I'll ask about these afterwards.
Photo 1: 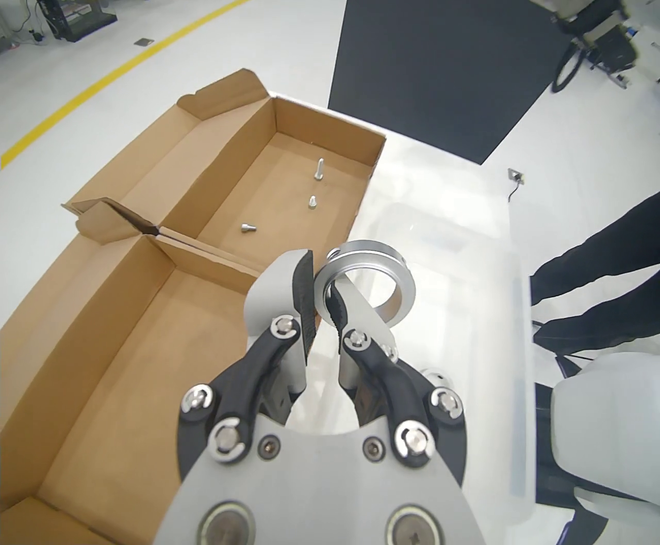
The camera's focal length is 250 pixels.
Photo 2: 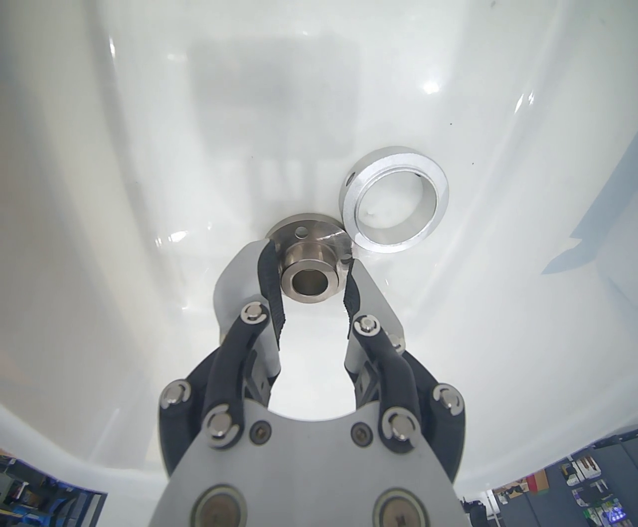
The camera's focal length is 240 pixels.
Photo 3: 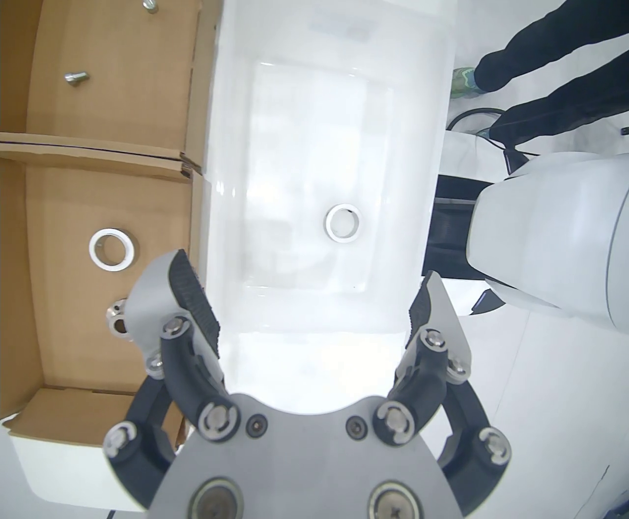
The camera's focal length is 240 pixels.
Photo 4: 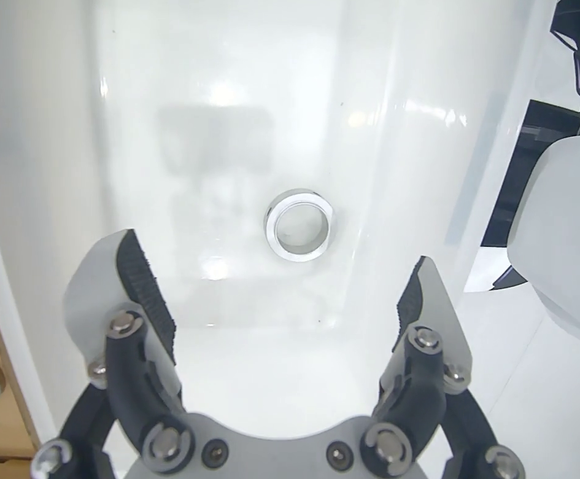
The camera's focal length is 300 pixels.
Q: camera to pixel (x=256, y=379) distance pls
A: Approx. 0.26 m.
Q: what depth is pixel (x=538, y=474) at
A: Approx. 2.11 m.
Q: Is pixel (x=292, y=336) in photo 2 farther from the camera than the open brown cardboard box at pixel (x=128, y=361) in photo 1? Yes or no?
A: No.
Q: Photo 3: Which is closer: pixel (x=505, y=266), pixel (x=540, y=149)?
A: Pixel (x=505, y=266).
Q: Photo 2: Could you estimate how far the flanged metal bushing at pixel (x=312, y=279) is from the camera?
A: Approx. 0.13 m.
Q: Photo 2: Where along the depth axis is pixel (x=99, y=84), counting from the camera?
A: Approx. 0.09 m.
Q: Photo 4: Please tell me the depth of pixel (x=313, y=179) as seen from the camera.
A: Approx. 0.20 m.
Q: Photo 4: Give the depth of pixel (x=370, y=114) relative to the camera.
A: Approx. 0.19 m.
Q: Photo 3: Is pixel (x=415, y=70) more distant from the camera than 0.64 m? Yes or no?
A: No.
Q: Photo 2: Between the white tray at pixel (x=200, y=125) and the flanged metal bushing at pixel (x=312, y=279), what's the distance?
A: Approx. 0.09 m.
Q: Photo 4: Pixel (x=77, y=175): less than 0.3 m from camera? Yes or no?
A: Yes.
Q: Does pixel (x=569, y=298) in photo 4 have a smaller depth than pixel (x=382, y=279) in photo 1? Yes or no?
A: Yes.
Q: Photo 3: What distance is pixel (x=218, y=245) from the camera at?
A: Approx. 0.29 m.
